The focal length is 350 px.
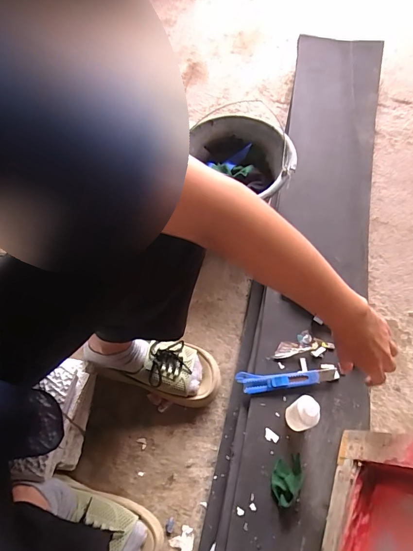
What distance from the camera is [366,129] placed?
83.8 centimetres

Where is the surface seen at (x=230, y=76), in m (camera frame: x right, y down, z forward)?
(0.069, -0.580, 1.017)

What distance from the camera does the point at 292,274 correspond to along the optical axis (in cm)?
28.8

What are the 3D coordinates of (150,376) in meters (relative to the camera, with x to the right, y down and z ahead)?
(-0.090, 0.164, 0.564)

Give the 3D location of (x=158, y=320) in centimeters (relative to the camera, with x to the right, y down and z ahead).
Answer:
(-6.4, 6.0, 46.3)

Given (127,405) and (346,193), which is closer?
(127,405)

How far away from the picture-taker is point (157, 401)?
61.3 cm

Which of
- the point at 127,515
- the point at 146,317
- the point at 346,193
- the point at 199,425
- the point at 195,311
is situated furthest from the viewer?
the point at 346,193

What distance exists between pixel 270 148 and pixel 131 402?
58.3 cm

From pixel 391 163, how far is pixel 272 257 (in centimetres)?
78.8

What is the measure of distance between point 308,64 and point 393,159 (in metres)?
0.368

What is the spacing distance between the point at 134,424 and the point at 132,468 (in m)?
0.065

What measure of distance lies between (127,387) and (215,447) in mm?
182

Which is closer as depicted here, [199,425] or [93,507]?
[93,507]

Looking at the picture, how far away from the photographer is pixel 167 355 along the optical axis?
58.1 cm

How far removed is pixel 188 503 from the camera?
540 millimetres

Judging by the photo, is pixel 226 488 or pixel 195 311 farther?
pixel 195 311

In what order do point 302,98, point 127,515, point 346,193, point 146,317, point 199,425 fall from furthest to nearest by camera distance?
point 302,98 > point 346,193 > point 199,425 > point 127,515 > point 146,317

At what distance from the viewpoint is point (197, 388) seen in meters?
0.588

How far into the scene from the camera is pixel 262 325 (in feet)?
2.010

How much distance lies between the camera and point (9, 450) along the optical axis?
0.382 metres

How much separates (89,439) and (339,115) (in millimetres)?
901

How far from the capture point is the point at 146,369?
56.5 centimetres
